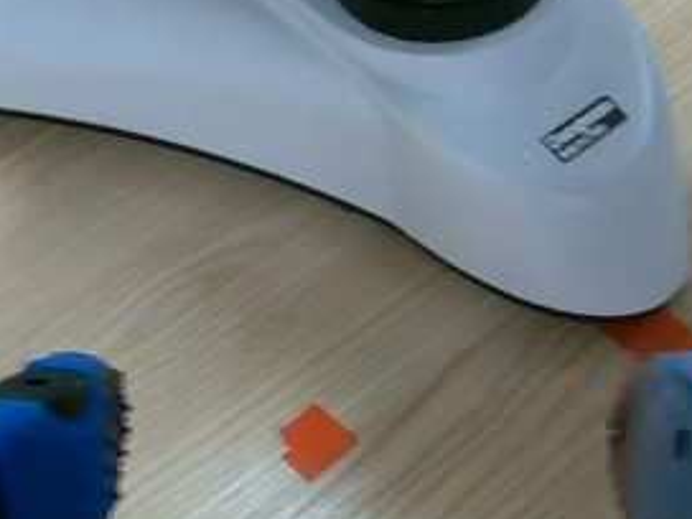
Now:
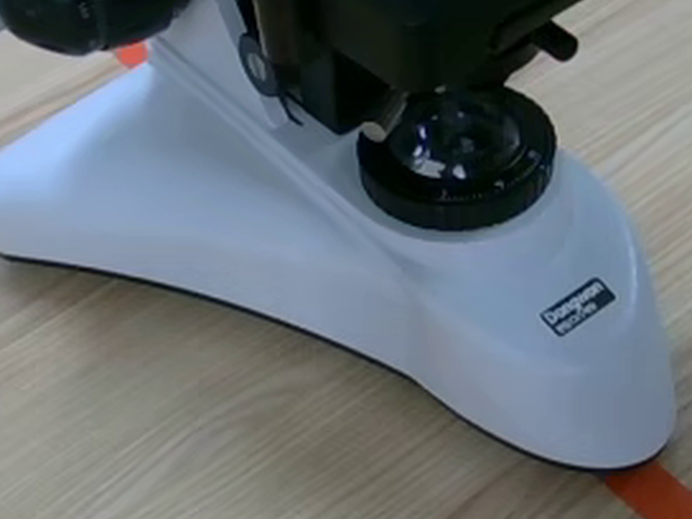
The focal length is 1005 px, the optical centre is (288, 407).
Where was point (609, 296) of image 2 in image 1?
[620, 116]
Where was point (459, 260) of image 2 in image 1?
[447, 77]
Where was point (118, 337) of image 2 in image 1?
[60, 190]
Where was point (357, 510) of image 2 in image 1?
[334, 372]
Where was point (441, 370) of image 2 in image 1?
[427, 209]
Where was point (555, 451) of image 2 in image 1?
[555, 299]
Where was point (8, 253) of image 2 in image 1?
out of view
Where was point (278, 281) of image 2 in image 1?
[238, 114]
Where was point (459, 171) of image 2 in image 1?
out of view
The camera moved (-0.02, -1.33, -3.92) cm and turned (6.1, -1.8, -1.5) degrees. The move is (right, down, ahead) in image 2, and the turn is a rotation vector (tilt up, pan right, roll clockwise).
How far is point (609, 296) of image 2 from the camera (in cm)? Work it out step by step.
Match in image 1: (620, 116)
Lens distortion: small
Without the rotation = (620, 116) rotated by (-6.1, 1.8, 1.5) degrees = (653, 235)
Parallax in y = 235 - 296 = -61 px
Pixels from centre = 235 - 407 = -172 px
Depth = (focal length * move down - pixels from centre * move ahead) / parallax = (1005 * (-1.33) - (-172) * (-3.92)) / (-61) = (-1336.65 - 674.24) / (-61) = -2010.89 / (-61) = 33.0 cm
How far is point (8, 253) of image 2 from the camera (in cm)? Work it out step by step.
Match in image 1: out of view, so can't triangulate
Depth by eye ≈ 42.9 cm
